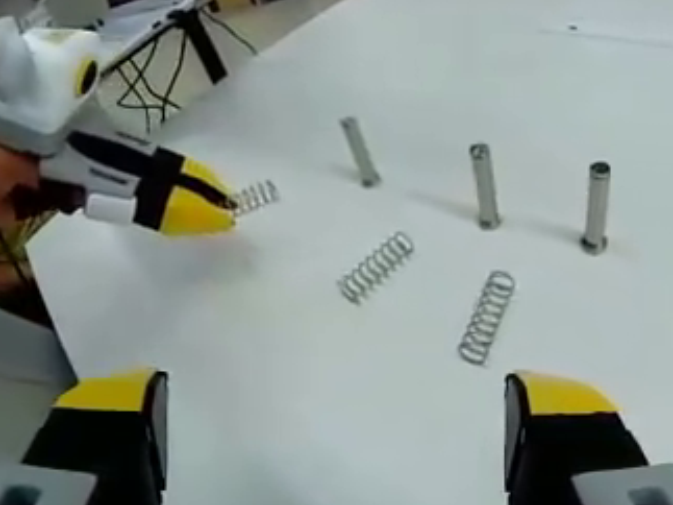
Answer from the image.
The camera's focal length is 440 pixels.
- How far back from the springs @ column 486, row 318 is the point at column 440, row 263 along the optical axis (centimetres)? Tell me briefly.
- 3.6 centimetres, approximately.
- Range to the point at column 611, row 7 (centimetres)? Tell me briefly.
- 42.4 centimetres or so.
- Camera-to-point at column 357, row 170 range (centimetres)? Answer in a sentence.
- That's 35.9 centimetres.
- How far from the camera would you say the point at column 46, row 101 is (centimetres)? Answer in a sentence.
- It's 19.9 centimetres away.
- Would you say the point at column 617, row 186 or the point at column 273, row 119 is farther from the camera? Answer in a sentence.
- The point at column 273, row 119 lies farther out.
- Depth estimate for the point at column 215, row 134, please. In centimetres, please. Answer in a sentence.
- I'd estimate 50.6 centimetres.
